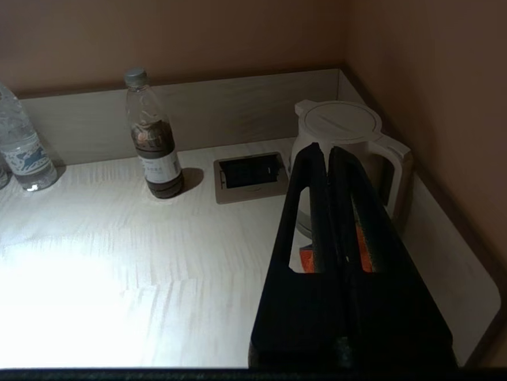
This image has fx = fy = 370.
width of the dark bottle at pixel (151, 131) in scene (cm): 6.0
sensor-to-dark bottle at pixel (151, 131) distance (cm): 58.7
